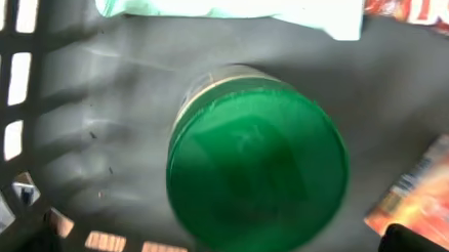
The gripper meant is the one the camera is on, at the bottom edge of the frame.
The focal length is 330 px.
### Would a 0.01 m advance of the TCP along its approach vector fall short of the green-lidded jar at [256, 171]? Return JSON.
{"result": true}

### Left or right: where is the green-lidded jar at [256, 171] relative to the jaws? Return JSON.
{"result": "right"}

